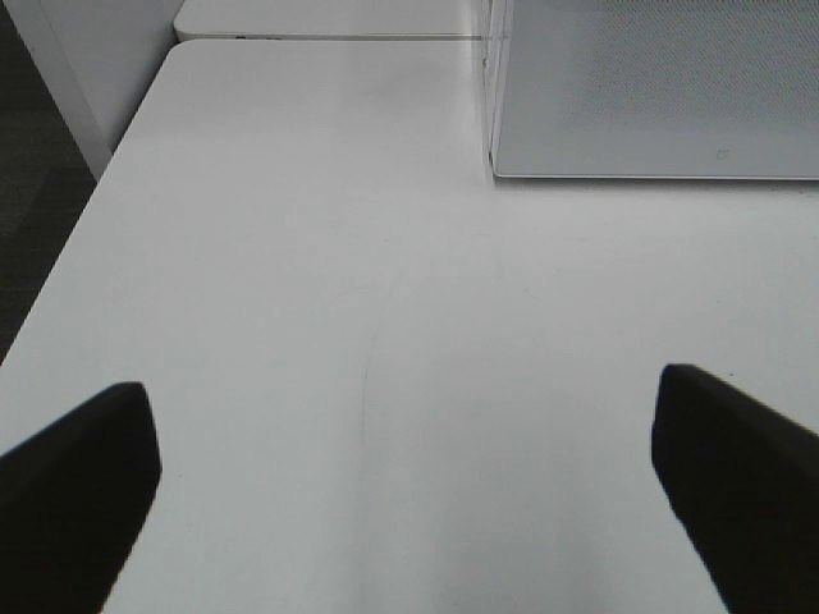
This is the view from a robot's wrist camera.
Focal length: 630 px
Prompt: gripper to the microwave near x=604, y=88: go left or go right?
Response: Right, I think.

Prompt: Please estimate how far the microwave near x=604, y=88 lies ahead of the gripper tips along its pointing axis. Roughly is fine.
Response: Approx. 37cm.

